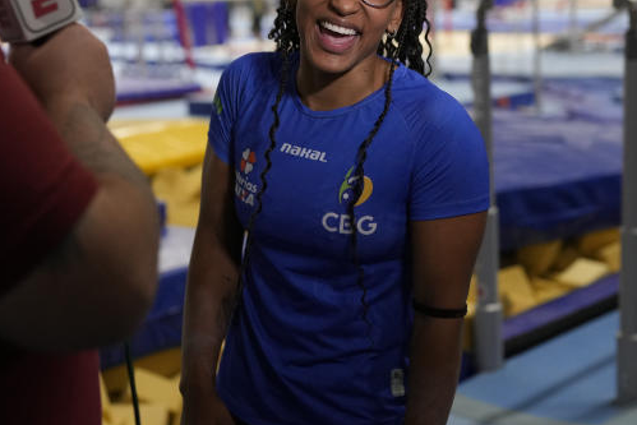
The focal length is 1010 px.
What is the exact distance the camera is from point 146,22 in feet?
45.3

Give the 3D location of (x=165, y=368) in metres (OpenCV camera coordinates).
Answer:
(-0.49, 0.50, 3.27)

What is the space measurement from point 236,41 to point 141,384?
13357mm

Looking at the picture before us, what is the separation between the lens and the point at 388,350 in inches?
56.1

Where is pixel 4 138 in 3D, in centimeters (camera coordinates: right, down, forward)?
(-20, -5, 65)

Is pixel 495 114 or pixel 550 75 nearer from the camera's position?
pixel 495 114

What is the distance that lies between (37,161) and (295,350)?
0.81 meters

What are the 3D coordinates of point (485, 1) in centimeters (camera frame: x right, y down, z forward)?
(52, -65, 308)

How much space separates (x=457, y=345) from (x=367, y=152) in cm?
29

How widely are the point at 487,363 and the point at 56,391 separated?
262cm

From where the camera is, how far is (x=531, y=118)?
229 inches

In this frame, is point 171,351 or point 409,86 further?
point 171,351

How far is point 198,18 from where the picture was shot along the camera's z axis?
13.2 m

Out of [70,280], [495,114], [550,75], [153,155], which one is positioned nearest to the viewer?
[70,280]

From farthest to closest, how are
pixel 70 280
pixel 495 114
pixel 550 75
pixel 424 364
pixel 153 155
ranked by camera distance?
pixel 550 75
pixel 495 114
pixel 153 155
pixel 424 364
pixel 70 280

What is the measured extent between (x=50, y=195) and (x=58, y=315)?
0.31 ft

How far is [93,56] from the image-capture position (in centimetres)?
84

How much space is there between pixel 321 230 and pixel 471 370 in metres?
2.10

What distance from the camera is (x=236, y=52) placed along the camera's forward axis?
1275cm

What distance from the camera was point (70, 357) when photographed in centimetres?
89

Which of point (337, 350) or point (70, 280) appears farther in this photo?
point (337, 350)

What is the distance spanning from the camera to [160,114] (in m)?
8.30

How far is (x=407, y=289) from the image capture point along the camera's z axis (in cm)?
144
